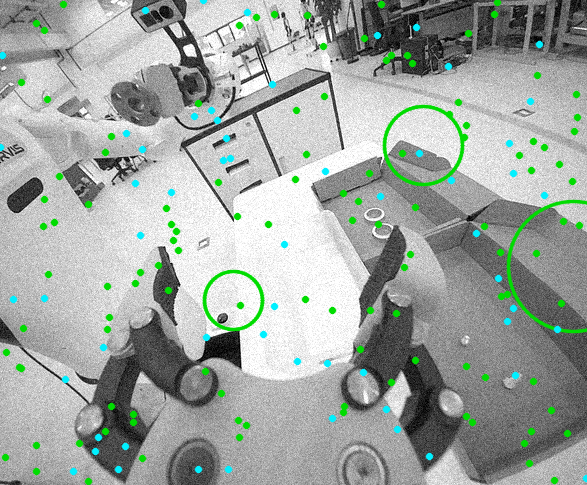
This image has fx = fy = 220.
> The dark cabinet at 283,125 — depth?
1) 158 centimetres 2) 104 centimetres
2
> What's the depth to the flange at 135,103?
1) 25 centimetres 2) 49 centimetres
1
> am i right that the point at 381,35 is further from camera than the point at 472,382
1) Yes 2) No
1
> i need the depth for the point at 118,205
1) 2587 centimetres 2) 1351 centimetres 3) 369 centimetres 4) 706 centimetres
3
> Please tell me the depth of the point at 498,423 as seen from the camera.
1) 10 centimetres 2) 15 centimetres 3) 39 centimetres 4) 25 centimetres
4
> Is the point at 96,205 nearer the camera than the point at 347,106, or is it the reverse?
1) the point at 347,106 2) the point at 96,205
1
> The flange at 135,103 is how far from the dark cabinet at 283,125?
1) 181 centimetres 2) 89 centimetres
2
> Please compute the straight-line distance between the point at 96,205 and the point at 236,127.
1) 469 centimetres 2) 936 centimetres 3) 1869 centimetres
1
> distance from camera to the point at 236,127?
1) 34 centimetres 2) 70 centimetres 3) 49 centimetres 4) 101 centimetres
4
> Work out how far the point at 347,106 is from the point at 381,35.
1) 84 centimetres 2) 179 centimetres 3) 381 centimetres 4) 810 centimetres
2
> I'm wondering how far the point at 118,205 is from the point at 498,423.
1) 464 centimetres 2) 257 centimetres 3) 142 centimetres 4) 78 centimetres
1
